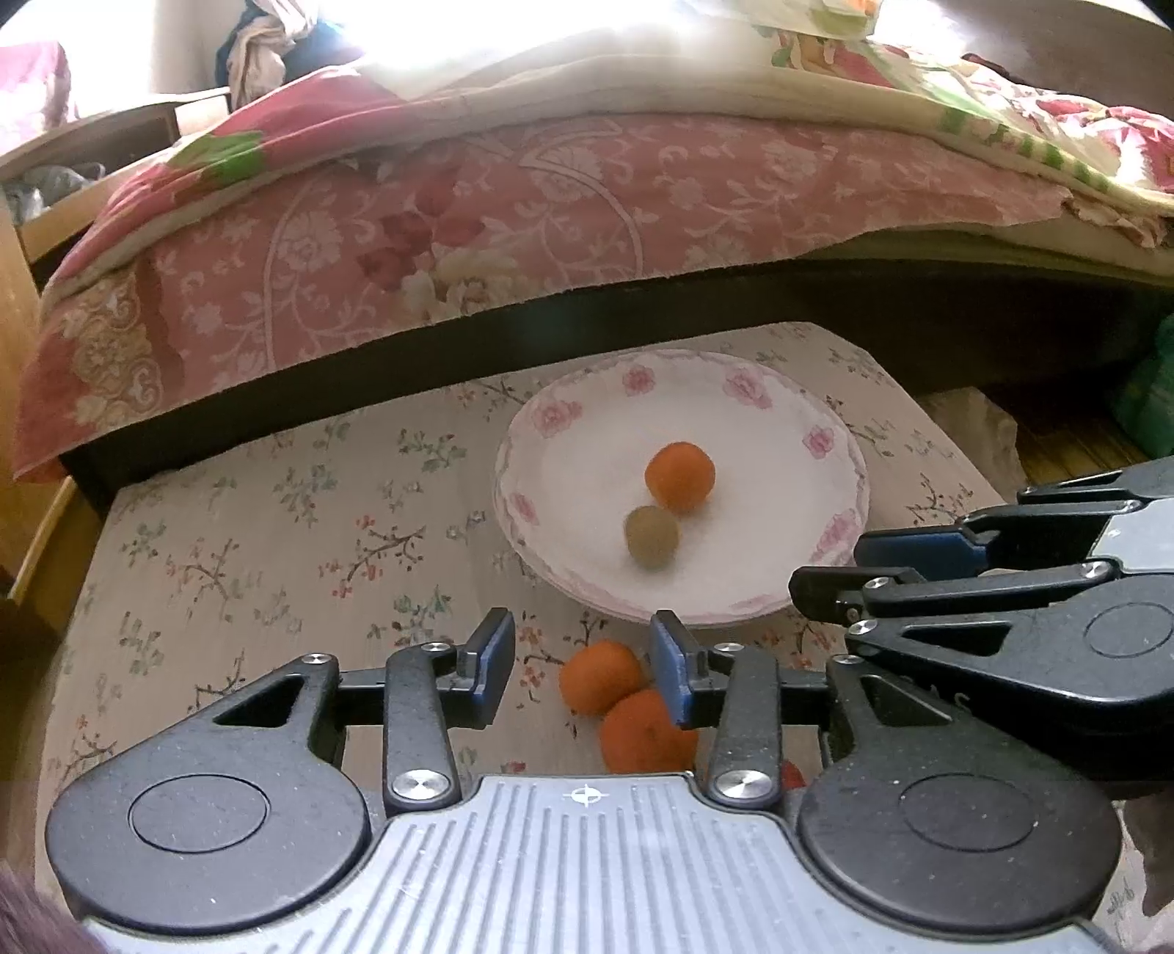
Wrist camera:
### From the camera's view, to reach the floral cloth at <352, 538>, which way must the orange at <682, 475> travel horizontally?
left

### Is the orange at <682, 475> too wide for the robot's fingers, which open to 2 cm? Write 1 for yes and 0 for no.
1

### Relative to the floral cloth at <352, 538>, tell me if the plate at <789, 501> is right or left in the image.
right

